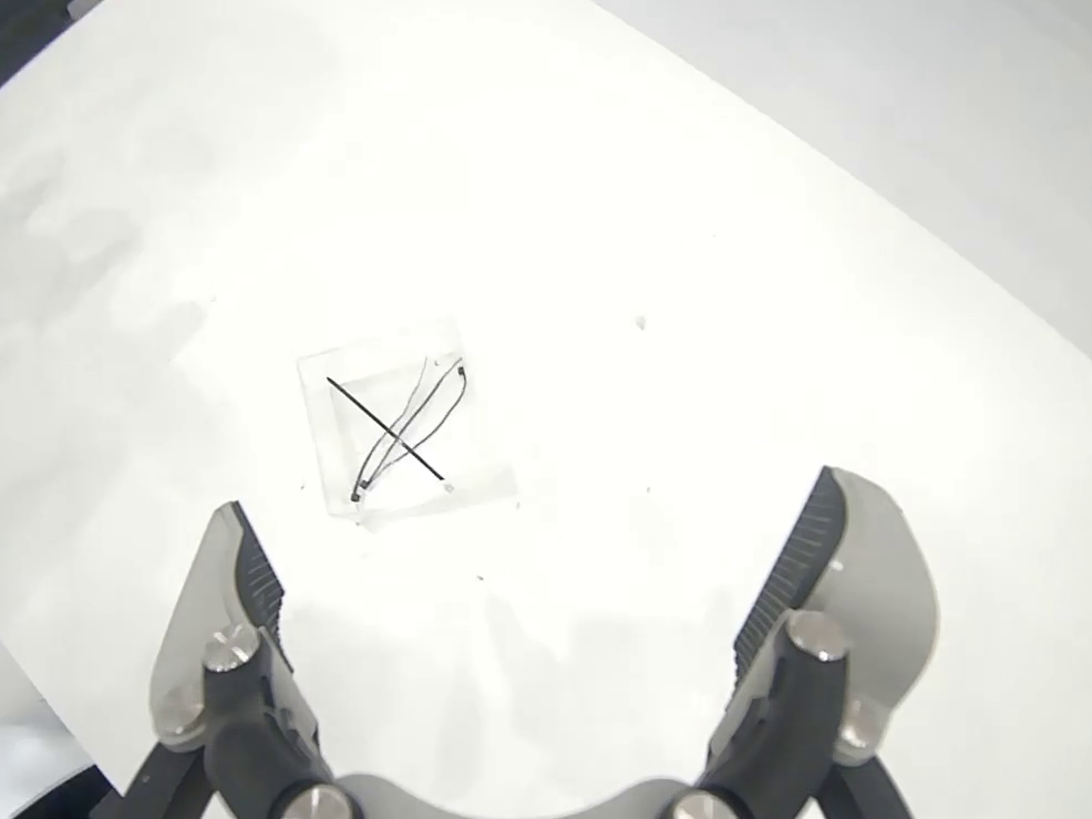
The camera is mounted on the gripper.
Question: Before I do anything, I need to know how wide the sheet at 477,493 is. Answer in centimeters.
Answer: 11.2 cm

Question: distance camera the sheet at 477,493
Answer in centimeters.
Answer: 31.0 cm

